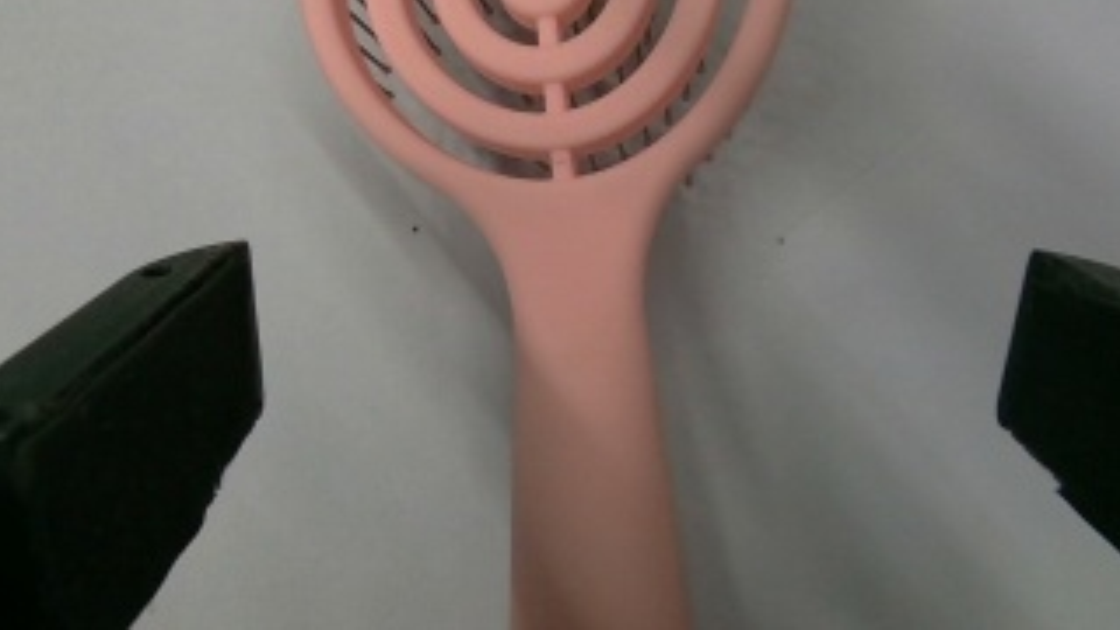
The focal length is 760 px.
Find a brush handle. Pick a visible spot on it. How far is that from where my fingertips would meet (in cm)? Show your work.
Where the fingertips would meet: at (611, 254), depth ≈ 11.2 cm
Brush handle: at (596, 544), depth ≈ 9.9 cm
Ahead = object depth - fingertip depth = 9.9 - 11.2 = -1.3 cm
Right of the fingertips ≈ -0.3 cm
Down from the fingertips ≈ 3.7 cm
Straight-line distance = √(ahead² + right² + down²) = √((-1.3)² + (-0.3)² + 3.7²) = 3.9 cm
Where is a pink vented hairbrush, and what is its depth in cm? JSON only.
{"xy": [600, 103], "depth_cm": 10.8}
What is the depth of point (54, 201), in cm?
14.6
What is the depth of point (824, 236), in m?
0.132
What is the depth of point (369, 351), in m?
0.136
